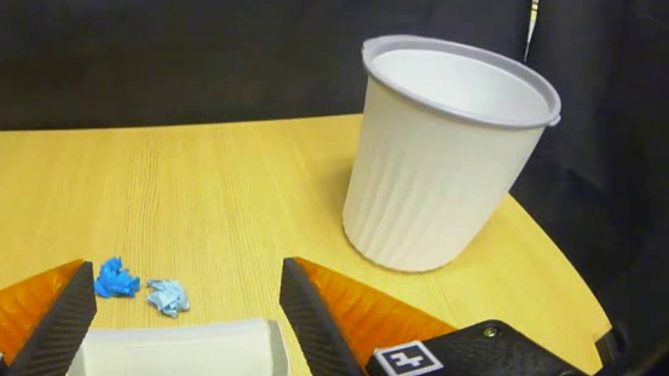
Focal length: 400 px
Could you check if pixel [56, 221] is closer to the camera than 30 centimetres? Write 1 for yes and 0 for no. 0
Which is farther from the spot the photo was taken from, pixel [260, 90] or the garbage bin seen at [439, 151]? Tell me briefly. Pixel [260, 90] is more distant.
please estimate depth for pixel [356, 235]
Answer in cm. Tell me briefly. Depth: 45.7 centimetres.
Depth comparison between the trash seen at [169, 299] and pixel [386, 239]: which is farther? Tell me briefly. Pixel [386, 239] is further.
please estimate depth for pixel [439, 88]
Answer in cm. Tell me briefly. Approximately 42.3 centimetres.
How far away from the viewer does pixel [357, 90] sit (cm)? Tell me briefly. About 71.3 centimetres from the camera.
Give the depth of pixel [381, 342] relative to the camera. Answer in cm. Tell me briefly. Depth: 10.4 centimetres.
